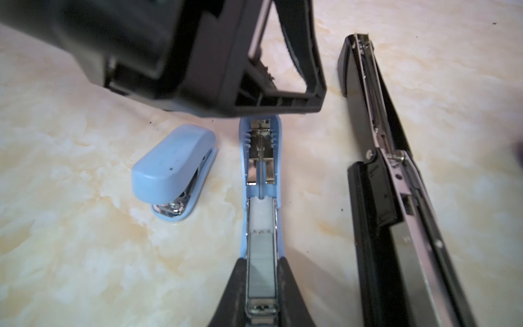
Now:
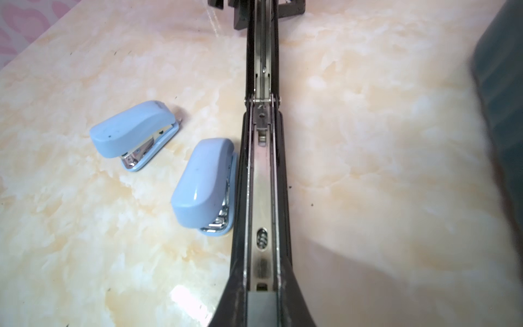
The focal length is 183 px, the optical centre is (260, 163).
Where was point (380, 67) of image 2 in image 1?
[435, 138]
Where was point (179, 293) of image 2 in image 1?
out of view
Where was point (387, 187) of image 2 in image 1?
[473, 276]
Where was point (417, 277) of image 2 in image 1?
out of view
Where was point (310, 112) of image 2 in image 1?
hidden
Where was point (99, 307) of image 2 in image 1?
out of view
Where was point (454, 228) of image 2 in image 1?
out of view
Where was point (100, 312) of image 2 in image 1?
out of view
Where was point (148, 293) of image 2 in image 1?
out of view
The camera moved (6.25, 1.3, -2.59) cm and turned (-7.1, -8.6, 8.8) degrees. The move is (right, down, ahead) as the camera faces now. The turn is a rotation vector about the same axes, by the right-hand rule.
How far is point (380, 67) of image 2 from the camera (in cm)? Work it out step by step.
In image 1: (435, 138)
Lens distortion: small, but non-square pixels can throw off triangulation
Depth ~ 15.1 cm
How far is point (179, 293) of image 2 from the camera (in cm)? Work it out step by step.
In image 1: out of view, so can't triangulate
Depth ~ 11.7 cm
